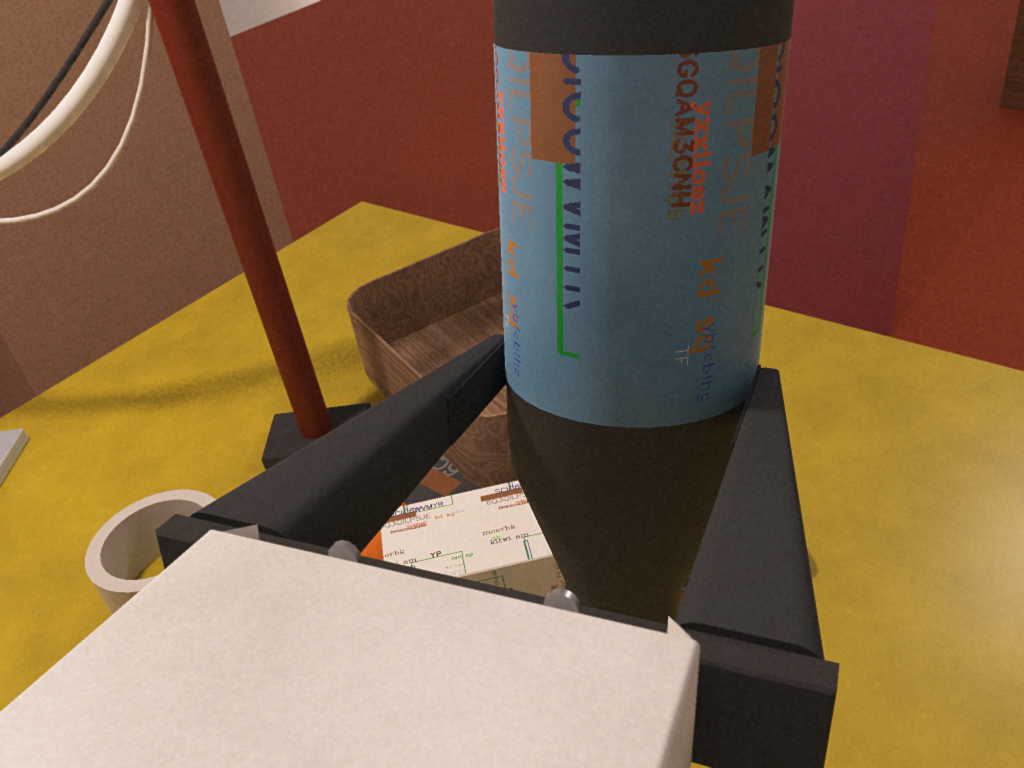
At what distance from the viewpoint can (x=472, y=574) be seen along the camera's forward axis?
503 mm

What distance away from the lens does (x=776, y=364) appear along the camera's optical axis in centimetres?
78.1

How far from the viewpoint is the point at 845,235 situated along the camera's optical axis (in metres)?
2.06

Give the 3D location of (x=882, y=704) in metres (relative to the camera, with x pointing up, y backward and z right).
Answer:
(-0.183, -0.520, 0.211)

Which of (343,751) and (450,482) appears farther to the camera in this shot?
(450,482)

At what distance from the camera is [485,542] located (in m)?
0.52

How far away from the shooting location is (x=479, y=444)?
2.220 ft

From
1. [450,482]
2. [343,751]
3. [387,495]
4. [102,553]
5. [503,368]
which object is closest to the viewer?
[343,751]

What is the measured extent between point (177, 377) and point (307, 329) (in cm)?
13.3

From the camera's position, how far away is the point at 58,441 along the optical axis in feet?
2.72

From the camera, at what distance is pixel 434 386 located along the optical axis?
199mm

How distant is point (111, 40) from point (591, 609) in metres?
0.57

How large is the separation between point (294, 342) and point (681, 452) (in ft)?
1.80

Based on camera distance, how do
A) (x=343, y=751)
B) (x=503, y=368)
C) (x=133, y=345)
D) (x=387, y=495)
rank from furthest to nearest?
(x=133, y=345)
(x=503, y=368)
(x=387, y=495)
(x=343, y=751)

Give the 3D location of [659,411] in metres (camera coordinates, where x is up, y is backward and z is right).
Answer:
(-0.006, -0.192, 0.031)

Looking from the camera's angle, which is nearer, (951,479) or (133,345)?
(951,479)

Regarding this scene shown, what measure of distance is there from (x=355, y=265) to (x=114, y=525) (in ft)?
1.48

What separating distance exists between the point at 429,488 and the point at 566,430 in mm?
524

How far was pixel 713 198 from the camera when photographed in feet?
0.57

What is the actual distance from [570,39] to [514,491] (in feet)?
1.33

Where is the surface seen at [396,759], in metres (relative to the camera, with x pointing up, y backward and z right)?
(-0.040, -0.096, -0.012)

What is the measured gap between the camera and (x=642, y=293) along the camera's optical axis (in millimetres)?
181
